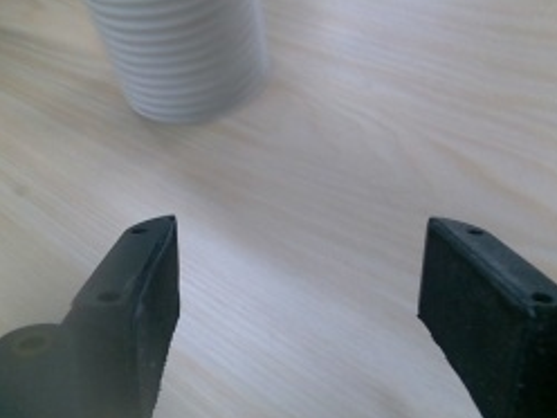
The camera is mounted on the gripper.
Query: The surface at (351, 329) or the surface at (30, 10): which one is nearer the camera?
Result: The surface at (351, 329) is nearer the lens.
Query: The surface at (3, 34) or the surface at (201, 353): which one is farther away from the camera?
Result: The surface at (3, 34) lies farther out.
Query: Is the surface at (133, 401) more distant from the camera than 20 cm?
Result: No
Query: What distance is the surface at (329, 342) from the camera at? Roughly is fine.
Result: 15 cm or so.
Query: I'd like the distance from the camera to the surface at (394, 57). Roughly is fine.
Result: Somewhere near 23 cm.
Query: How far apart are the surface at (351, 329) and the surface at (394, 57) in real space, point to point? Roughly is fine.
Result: Just about 14 cm.
